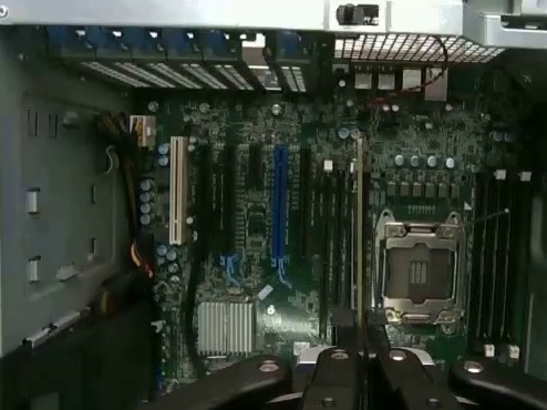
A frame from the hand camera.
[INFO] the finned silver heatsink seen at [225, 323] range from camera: 36.1 cm
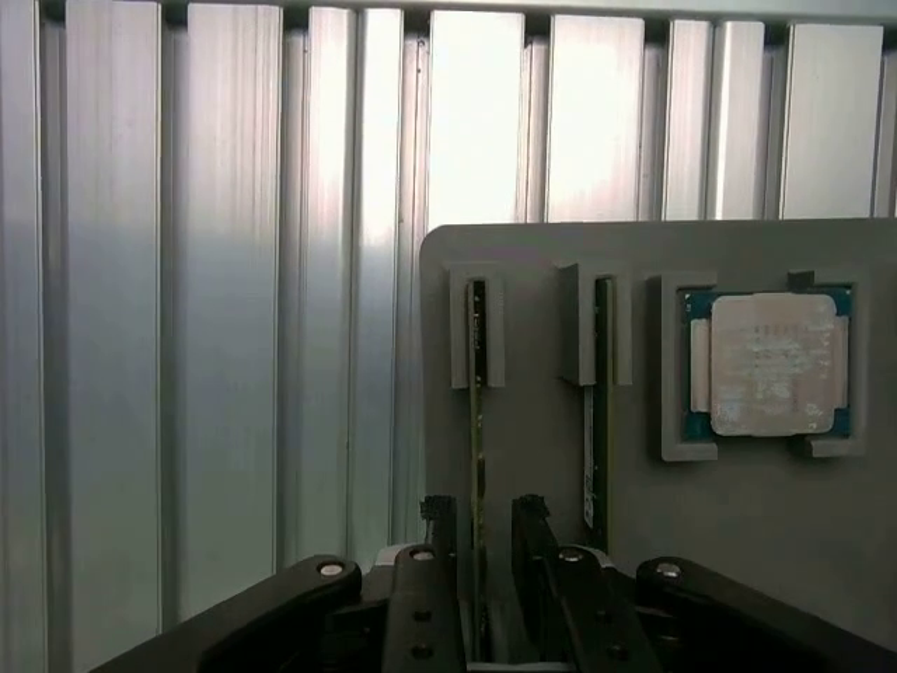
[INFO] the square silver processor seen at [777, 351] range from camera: 16.3 cm
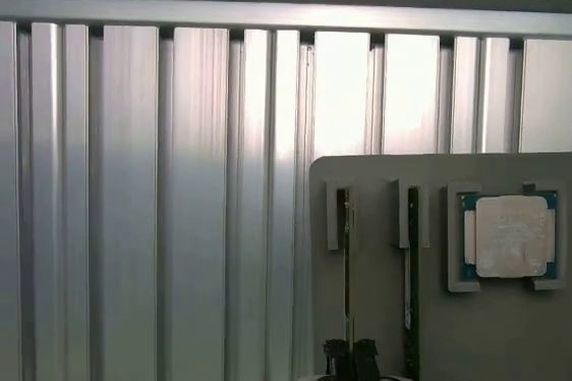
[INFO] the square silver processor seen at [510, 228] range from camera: 20.8 cm
